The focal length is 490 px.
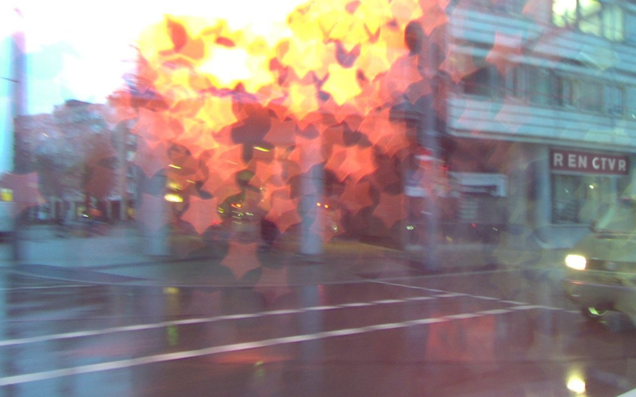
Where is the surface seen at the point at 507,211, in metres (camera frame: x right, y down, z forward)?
(8.18, 0.54, 20.63)

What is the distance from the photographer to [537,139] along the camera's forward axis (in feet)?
61.9

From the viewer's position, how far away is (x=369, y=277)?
12.9 m

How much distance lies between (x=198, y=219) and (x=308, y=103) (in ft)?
37.5

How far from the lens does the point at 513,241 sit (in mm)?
20463

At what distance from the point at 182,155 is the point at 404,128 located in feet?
33.2

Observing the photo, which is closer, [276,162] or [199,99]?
[199,99]

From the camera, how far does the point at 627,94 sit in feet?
68.4

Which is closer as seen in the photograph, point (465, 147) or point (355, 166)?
point (465, 147)

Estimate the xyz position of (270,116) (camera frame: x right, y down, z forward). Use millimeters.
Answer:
(-1640, -2774, 17598)

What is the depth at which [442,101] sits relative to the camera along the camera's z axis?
48.8ft

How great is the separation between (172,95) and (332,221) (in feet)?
43.3

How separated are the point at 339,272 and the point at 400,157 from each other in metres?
7.77

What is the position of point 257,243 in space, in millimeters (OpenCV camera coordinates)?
(-2529, 1836, 21344)

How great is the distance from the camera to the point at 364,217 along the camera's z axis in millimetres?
23031

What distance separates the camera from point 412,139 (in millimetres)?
19585

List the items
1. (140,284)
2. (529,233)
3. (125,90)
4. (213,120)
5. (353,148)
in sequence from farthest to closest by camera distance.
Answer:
(353,148) > (529,233) > (213,120) > (125,90) > (140,284)

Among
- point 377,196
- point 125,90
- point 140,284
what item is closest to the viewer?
point 140,284

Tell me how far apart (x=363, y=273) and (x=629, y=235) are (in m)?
7.80

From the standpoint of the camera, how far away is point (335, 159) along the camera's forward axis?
23522mm

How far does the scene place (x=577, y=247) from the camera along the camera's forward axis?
701 centimetres

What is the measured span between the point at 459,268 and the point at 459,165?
6904 millimetres

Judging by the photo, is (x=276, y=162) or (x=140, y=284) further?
(x=276, y=162)
